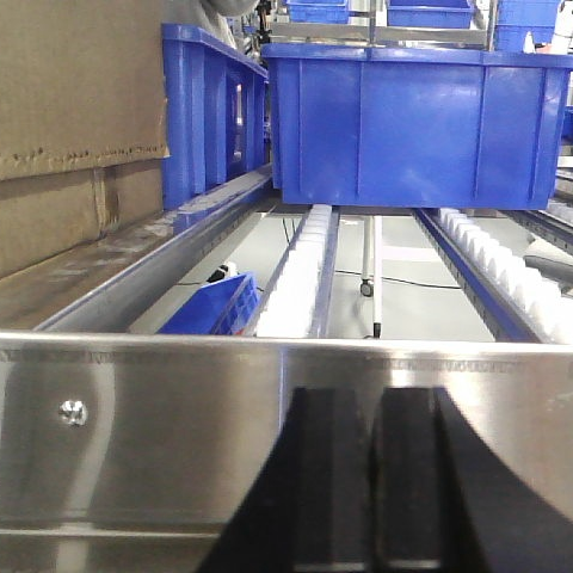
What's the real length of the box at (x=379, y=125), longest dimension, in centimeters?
33.6 cm

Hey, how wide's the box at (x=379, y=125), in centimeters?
17.8 cm

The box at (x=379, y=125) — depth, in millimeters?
685 mm

